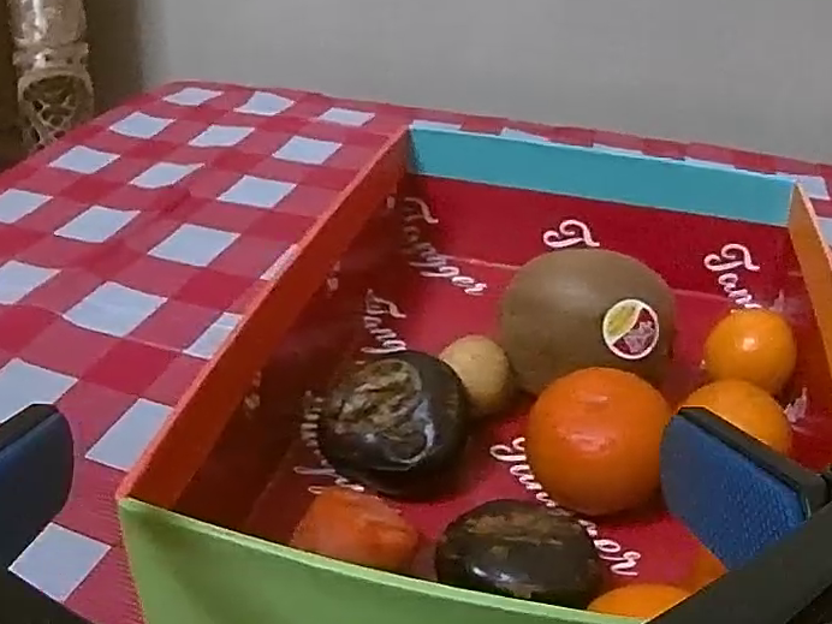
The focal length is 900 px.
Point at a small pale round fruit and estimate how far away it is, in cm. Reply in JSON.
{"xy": [480, 362], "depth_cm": 27.6}
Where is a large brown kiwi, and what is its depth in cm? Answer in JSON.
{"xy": [560, 297], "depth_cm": 27.1}
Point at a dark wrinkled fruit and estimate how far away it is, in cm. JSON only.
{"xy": [534, 552], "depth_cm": 19.5}
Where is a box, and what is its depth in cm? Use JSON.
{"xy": [414, 259], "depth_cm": 38.3}
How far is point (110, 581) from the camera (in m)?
0.22
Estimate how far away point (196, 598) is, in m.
0.17
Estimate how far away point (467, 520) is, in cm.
21.1
